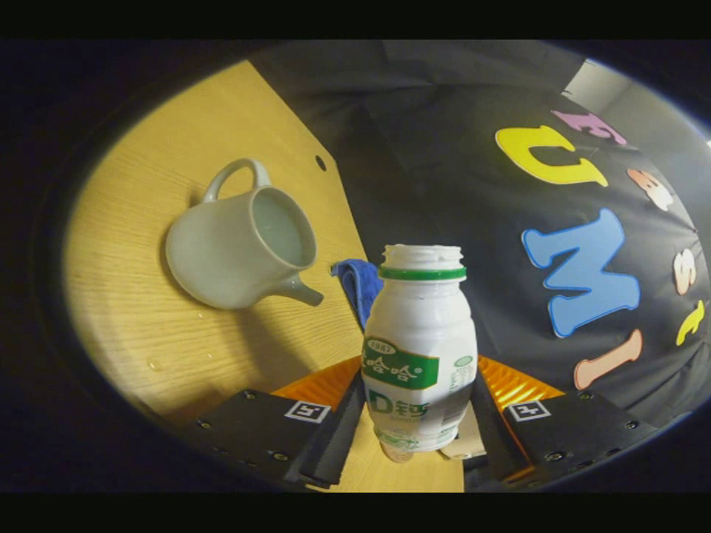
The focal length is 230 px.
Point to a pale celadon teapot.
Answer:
(239, 248)

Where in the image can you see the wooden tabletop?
(150, 326)

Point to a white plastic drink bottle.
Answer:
[421,348]

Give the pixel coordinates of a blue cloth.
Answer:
(361, 285)

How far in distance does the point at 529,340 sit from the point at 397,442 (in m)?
0.511

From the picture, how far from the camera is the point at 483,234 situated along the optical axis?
18.01 inches

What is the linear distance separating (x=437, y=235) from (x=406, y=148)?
1.004 ft

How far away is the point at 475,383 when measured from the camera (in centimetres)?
9.5

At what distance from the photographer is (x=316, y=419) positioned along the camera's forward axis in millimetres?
64

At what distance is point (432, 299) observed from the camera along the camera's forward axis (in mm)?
90

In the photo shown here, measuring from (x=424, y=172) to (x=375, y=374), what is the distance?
0.566m

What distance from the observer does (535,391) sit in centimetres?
6.3

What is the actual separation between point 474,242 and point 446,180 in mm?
198

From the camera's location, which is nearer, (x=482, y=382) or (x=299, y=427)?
(x=299, y=427)

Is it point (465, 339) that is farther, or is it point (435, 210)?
point (435, 210)

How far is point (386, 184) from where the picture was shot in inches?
21.58

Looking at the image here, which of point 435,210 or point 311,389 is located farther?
point 435,210

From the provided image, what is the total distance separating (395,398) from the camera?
90 mm

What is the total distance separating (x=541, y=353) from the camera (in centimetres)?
38.1

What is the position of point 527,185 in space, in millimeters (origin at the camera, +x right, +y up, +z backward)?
(428, 262, -414)

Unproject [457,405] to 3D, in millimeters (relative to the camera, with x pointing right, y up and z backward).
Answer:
(51, -85, -89)
